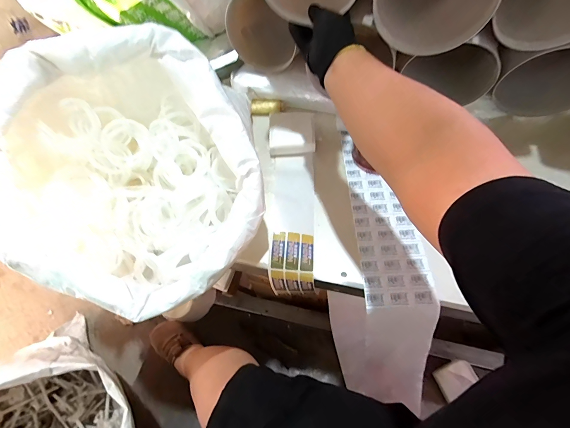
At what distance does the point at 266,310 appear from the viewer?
0.90 metres

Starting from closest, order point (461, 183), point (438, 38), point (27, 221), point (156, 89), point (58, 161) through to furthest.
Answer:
point (461, 183) → point (27, 221) → point (58, 161) → point (156, 89) → point (438, 38)

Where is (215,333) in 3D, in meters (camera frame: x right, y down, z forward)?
(-0.200, 0.344, 0.867)

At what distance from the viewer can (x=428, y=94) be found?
0.30 metres

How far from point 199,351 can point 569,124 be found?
0.91m

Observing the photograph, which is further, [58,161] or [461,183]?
[58,161]

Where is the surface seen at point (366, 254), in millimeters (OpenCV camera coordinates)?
(135, 66, 498)

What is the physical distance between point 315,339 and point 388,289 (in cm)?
45.7

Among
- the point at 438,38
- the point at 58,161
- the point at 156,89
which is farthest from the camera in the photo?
the point at 438,38

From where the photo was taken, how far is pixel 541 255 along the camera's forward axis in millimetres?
179

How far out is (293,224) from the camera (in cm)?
53.4

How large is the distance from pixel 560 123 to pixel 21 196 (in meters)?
0.91

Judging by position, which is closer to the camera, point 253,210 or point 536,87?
point 253,210

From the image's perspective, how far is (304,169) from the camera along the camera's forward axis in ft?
1.90

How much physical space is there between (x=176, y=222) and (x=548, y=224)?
0.45 m

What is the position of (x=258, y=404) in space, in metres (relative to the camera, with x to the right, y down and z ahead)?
(-0.036, 0.264, 0.420)

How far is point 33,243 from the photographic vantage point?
38.2 centimetres

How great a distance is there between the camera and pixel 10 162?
38.5 cm

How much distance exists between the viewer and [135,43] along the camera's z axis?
0.41m

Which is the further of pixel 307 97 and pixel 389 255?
pixel 307 97

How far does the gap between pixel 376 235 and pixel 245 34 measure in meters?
0.54

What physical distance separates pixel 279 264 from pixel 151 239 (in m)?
0.20

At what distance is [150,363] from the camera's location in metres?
0.84
